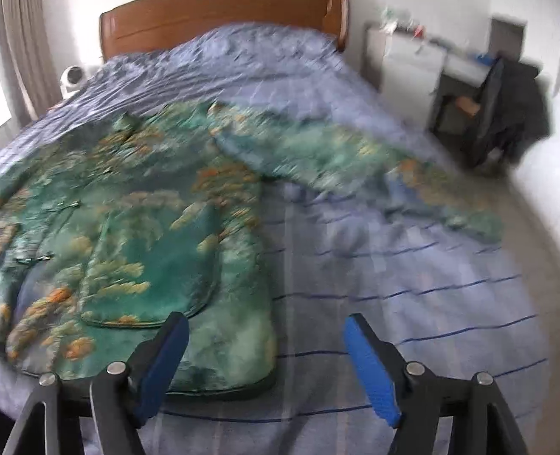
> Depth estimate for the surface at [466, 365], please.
Approximately 16.6 cm.
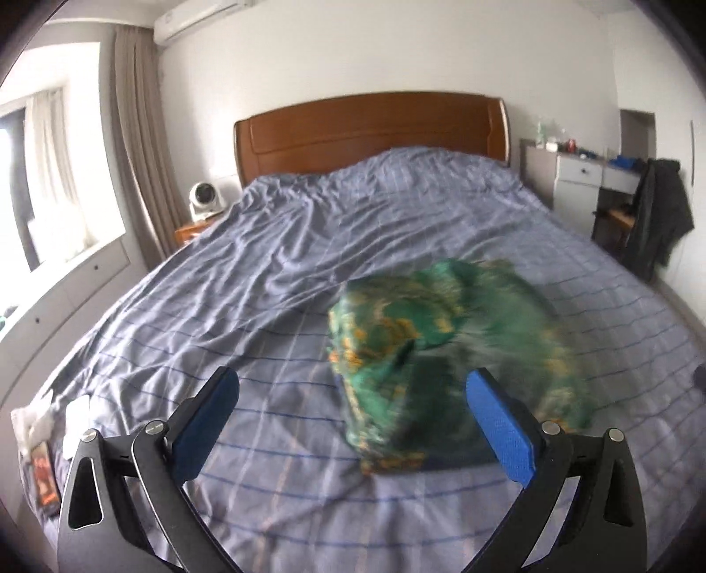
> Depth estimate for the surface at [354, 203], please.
Approximately 83.6 cm.
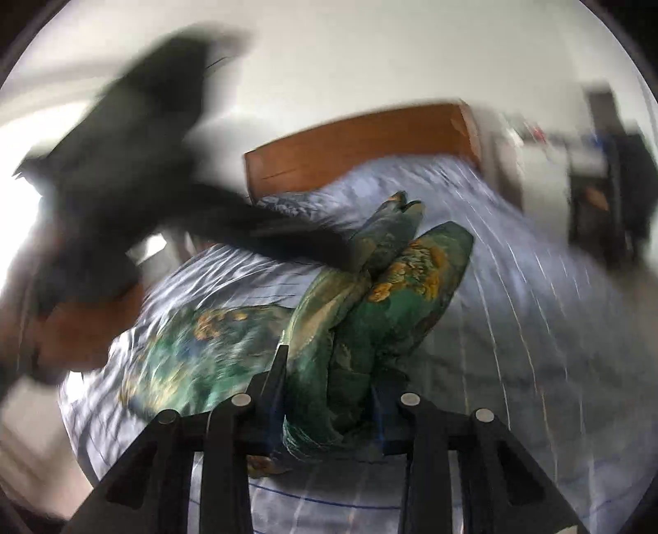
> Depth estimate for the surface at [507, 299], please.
Approximately 32.5 cm.
